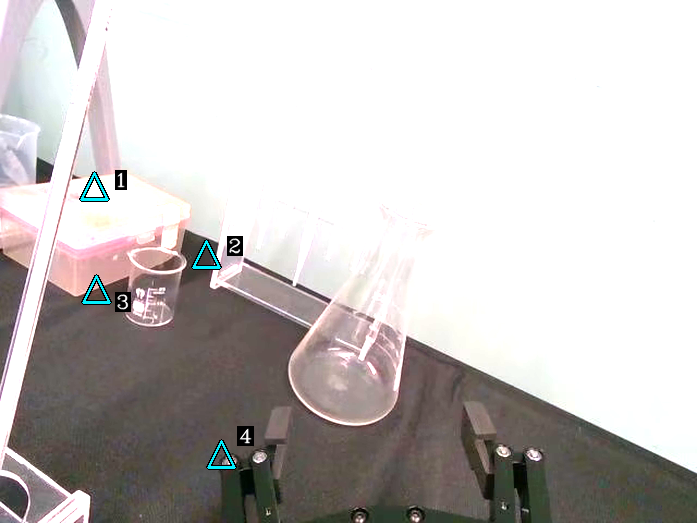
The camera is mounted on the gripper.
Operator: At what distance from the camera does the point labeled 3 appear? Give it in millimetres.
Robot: 340mm
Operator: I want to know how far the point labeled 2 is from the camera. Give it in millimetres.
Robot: 438mm
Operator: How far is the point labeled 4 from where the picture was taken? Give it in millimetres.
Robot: 250mm
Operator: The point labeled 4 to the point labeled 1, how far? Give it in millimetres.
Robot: 260mm
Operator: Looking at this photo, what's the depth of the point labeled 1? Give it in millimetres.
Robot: 368mm
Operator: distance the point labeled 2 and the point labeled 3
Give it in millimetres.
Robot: 116mm
